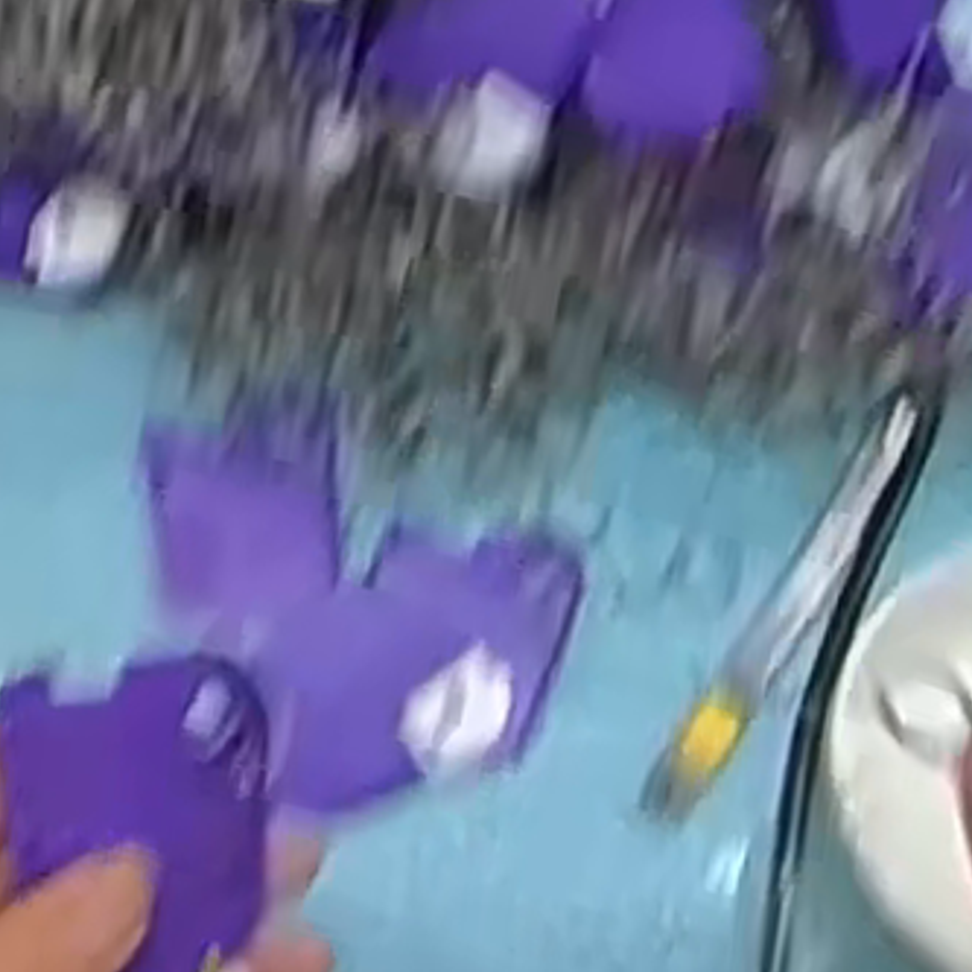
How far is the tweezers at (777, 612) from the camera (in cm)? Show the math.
Edges: (919, 405), (653, 817)
True size across the view ≈ 12.3 cm
Size in the image = √((919 − 653)² + (817 − 405)²) = 490 px
Focal length ≈ 2020 px
Depth = focal length × true size / size in the image = 2020 × 12.3 / 490 = 50.7 cm
